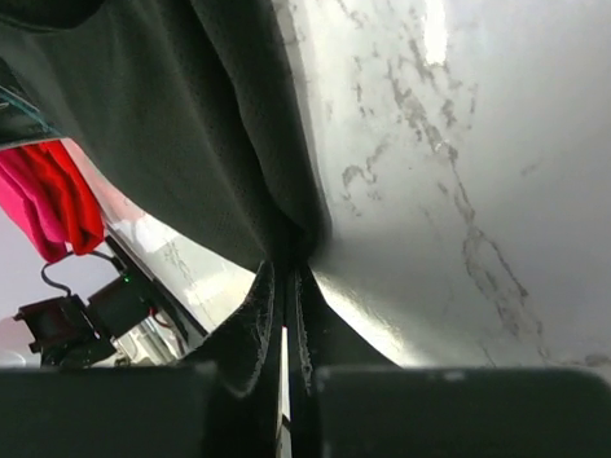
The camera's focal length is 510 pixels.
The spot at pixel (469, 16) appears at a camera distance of fifty-nine millimetres.
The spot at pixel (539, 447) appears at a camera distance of thirty-two millimetres.
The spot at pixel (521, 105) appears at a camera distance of sixty-two millimetres.
